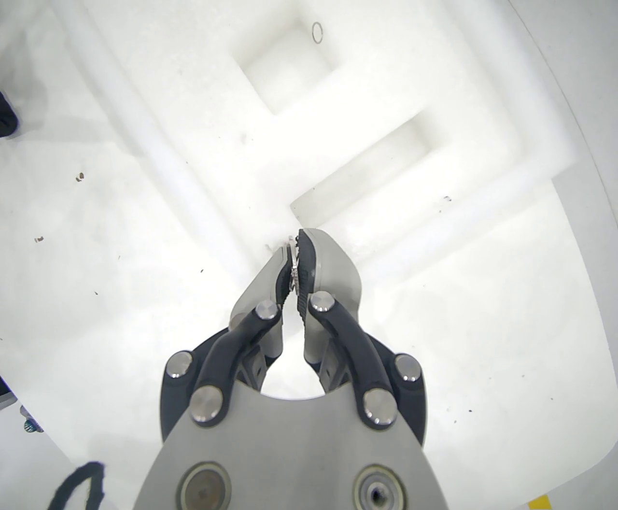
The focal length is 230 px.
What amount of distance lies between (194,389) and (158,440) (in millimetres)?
283

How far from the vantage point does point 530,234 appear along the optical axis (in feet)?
0.526

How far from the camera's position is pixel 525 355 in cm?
18.0

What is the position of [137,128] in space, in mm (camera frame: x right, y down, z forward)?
(-122, -88, 168)

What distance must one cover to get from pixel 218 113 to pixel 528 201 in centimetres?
23.1

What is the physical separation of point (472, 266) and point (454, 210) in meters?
0.058

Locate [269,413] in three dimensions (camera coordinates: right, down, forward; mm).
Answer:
(-8, 43, 57)

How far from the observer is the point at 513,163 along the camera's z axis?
134 millimetres

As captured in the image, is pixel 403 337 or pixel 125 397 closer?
pixel 403 337

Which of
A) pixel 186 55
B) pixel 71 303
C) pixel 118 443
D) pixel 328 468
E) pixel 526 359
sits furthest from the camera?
pixel 118 443

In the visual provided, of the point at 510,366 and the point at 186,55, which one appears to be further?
the point at 510,366

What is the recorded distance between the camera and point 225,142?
0.159 meters

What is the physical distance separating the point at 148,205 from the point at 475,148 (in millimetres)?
242

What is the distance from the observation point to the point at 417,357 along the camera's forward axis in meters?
0.190

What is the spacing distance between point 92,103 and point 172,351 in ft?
0.738

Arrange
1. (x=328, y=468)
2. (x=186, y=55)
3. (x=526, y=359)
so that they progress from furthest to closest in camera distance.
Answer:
(x=526, y=359) > (x=186, y=55) > (x=328, y=468)

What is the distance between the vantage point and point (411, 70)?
0.130 meters

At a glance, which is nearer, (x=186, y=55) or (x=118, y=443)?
(x=186, y=55)

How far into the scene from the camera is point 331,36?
13.2cm

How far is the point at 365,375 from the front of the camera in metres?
0.064

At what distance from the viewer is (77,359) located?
227 millimetres

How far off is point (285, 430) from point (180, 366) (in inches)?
1.52

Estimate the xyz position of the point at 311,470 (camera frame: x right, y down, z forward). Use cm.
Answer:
(0.3, 5.0, 4.7)
